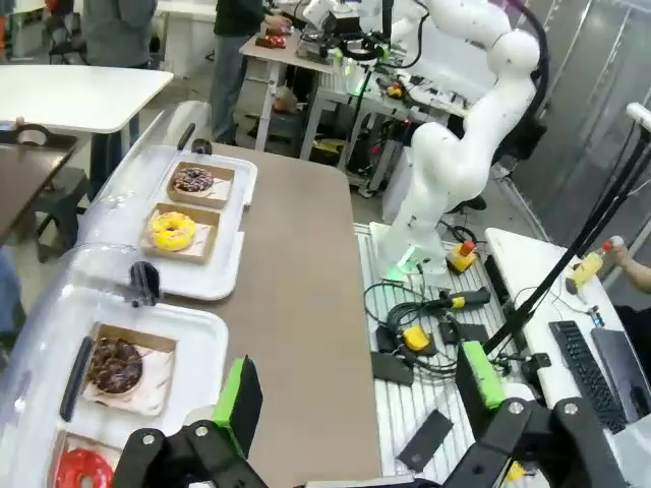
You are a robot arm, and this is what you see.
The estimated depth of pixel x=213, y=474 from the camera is 0.08 m.
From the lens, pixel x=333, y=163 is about 2.60 m away.
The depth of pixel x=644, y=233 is 1.79 m.
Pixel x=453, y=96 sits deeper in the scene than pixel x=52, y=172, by 1.61 m.
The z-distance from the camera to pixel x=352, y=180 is 2.59 m.
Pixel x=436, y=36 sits 1.89 m from the camera.
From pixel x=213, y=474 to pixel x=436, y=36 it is 2.35 m.
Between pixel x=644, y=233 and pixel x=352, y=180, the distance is 2.12 m.
